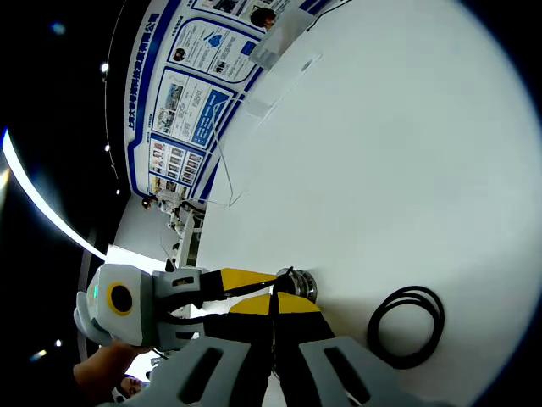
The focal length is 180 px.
1. From the camera, how far is the point at (389, 272)? Roughly is fine.
3 inches.
2. Am I right that the point at (145, 224) is closer to the camera than the point at (212, 210), or not?
Nope.
3. How far is the point at (145, 224) from the point at (234, 268)? Roughly is fine.
176 inches.
4. How far away from the viewer does the point at (184, 117) sit? Roughly is fine.
82 inches.
5. So how far away from us is the point at (234, 268) in this picture? Roughly is fine.
12 inches.
6. Depth estimate for the point at (255, 251), please. Roughly is fine.
10 inches.
